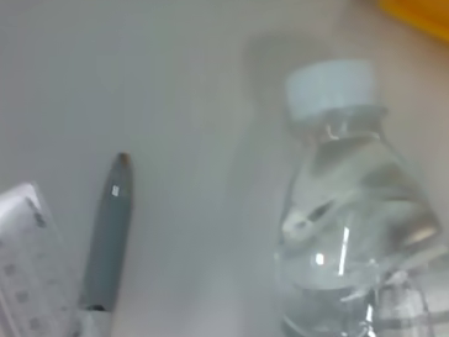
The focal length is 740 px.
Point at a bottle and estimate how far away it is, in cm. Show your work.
Location: (375, 321)
Opposite edges: (277, 251), (441, 231)
Apparent span = √((441 - 277)² + (251 - 231)²) = 165 px
Real span ≈ 5.0 cm
Depth = focal length · real span / apparent span = 740 · 5.0 / 165 = 22.4 cm
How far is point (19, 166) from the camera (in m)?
0.28
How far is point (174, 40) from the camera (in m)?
0.28
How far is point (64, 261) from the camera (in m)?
0.27
